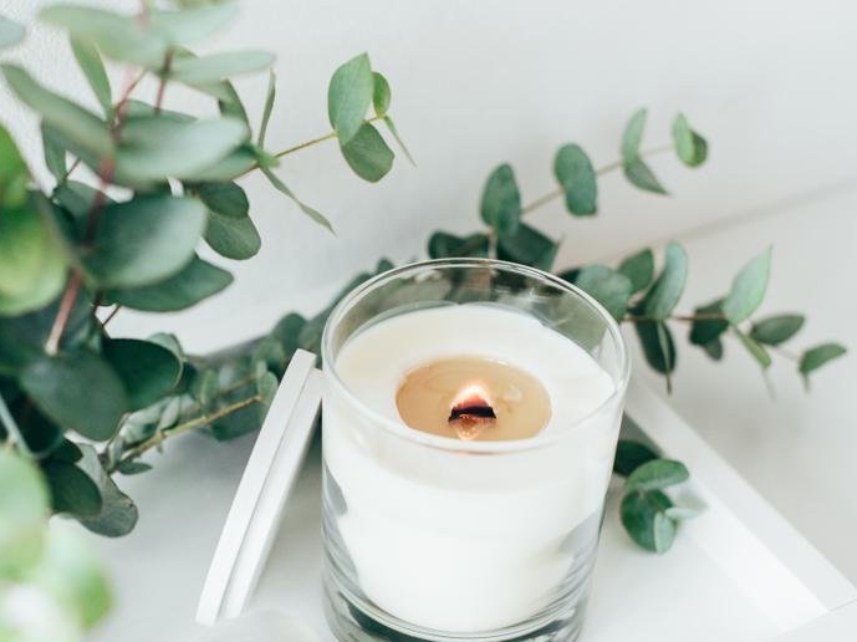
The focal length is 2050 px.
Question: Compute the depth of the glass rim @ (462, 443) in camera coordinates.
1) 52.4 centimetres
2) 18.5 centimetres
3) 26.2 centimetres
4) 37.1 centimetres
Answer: 1

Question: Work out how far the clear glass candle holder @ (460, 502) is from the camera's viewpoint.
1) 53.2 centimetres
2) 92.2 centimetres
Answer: 1

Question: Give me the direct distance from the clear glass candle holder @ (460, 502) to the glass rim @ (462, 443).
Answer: 1.7 centimetres

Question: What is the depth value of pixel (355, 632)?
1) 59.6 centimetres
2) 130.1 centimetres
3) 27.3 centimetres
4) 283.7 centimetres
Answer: 1

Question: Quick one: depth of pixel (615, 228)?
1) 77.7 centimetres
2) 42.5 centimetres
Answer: 1

